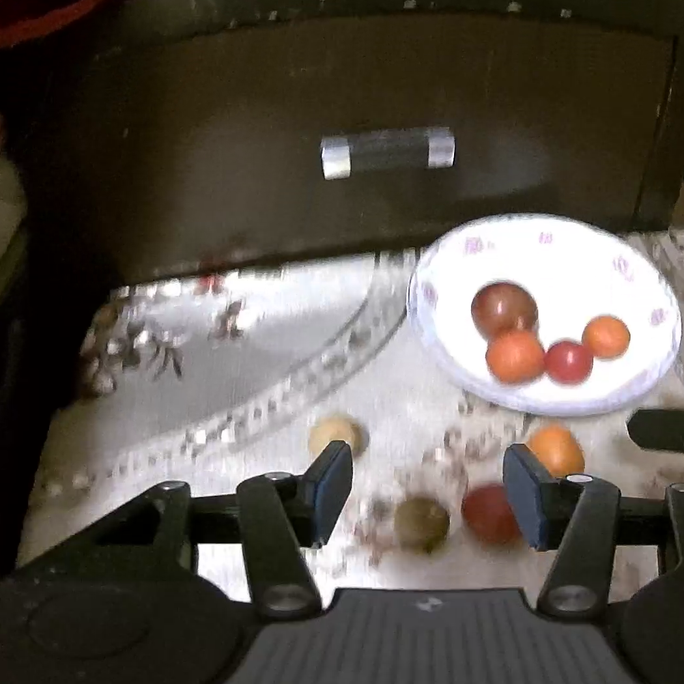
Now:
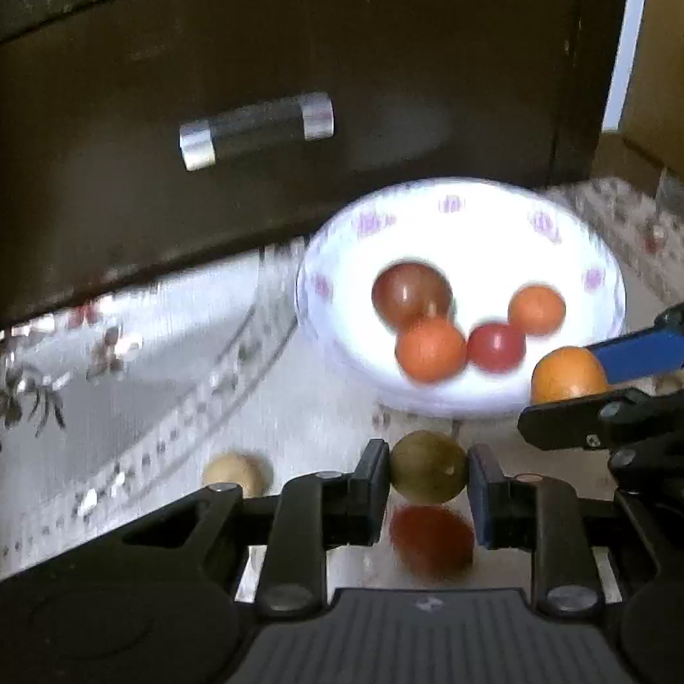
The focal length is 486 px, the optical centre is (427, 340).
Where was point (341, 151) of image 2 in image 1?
[454, 180]
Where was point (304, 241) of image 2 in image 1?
[416, 252]
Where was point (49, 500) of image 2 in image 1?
[159, 435]
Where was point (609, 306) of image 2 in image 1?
[667, 342]
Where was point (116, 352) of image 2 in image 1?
[238, 321]
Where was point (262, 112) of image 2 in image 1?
[394, 138]
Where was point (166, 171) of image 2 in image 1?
[303, 174]
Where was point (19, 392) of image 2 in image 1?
[139, 343]
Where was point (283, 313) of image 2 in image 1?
[391, 309]
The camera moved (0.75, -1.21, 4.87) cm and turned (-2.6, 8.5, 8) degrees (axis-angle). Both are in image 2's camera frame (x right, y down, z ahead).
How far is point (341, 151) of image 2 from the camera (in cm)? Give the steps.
Match in image 1: (454, 180)
Lens distortion: too large to triangulate
Depth ≈ 29.0 cm
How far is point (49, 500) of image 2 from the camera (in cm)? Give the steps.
Match in image 1: (159, 435)
Lens distortion: too large to triangulate
Depth ≈ 18.5 cm
